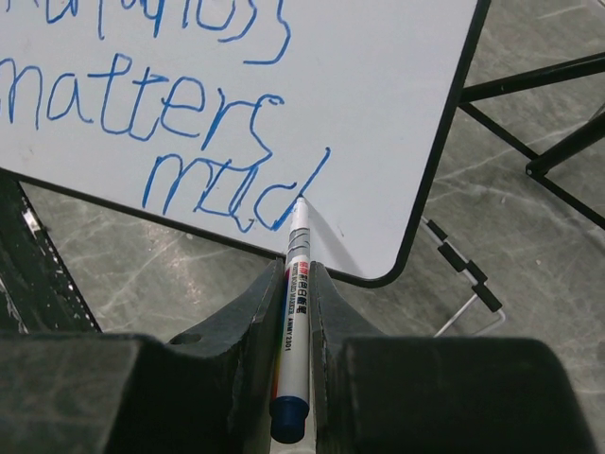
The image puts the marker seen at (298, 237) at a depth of 16.4 centimetres.
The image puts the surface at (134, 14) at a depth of 20.0 centimetres.
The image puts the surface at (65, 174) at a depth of 24.7 centimetres.
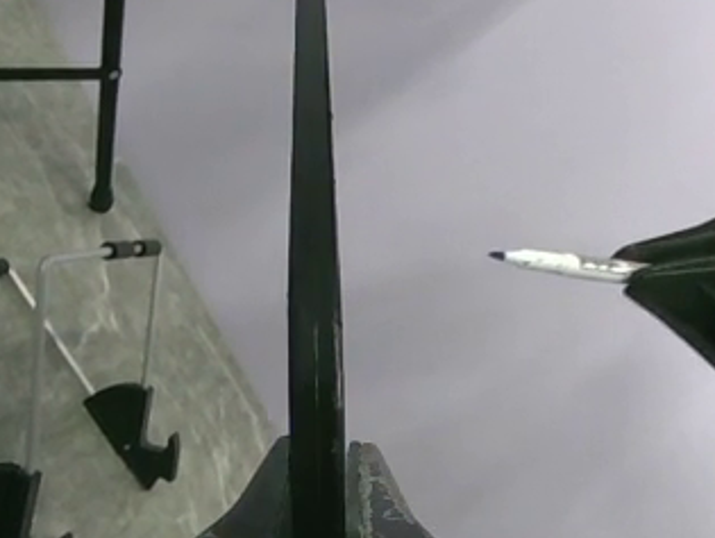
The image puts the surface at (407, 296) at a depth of 83.6 centimetres.
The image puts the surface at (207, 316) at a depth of 82.8 centimetres.
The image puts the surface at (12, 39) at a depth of 77.9 centimetres.
